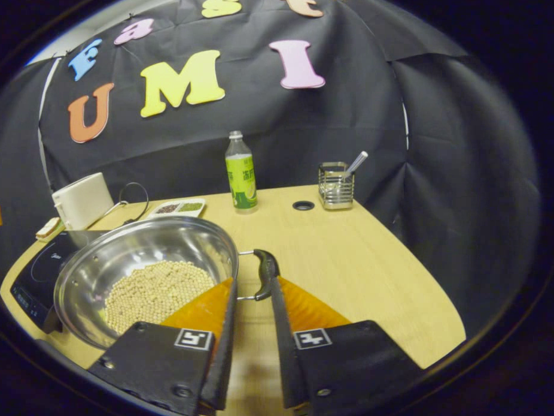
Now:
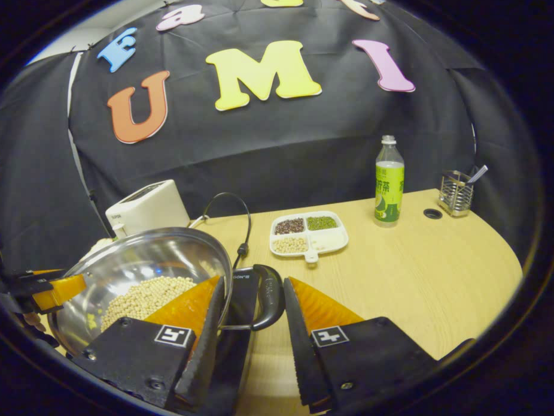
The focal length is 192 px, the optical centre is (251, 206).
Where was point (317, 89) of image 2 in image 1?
[221, 94]
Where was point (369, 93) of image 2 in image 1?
[269, 93]
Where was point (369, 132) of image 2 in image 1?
[263, 130]
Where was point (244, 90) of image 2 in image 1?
[163, 99]
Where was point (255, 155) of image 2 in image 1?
[165, 153]
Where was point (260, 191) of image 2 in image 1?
[169, 183]
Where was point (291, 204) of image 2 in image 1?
[192, 193]
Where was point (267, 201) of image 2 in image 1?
[176, 190]
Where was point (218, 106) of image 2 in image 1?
[142, 113]
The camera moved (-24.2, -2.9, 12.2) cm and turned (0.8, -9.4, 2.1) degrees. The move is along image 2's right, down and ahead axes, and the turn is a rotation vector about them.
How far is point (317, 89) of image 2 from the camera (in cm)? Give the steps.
Same point in image 1: (221, 94)
Lens distortion: too large to triangulate
Depth by eye ≈ 48.8 cm
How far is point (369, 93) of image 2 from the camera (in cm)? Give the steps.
Same point in image 1: (269, 93)
Lens distortion: too large to triangulate
Depth by eye ≈ 44.0 cm
